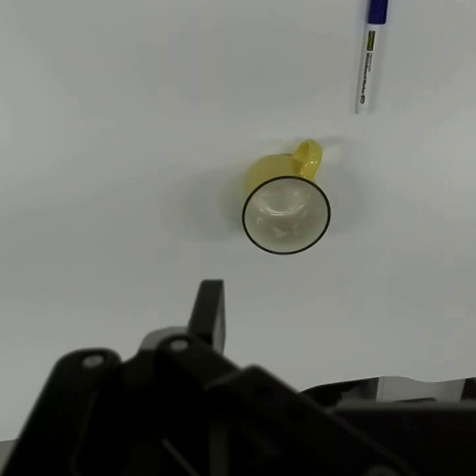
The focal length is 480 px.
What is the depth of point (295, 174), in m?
0.51
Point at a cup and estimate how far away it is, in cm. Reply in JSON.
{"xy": [285, 207], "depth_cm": 60.9}
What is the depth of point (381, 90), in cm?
55.2
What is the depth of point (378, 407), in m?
0.10
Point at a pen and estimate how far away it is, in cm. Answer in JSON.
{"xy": [371, 50], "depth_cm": 51.6}
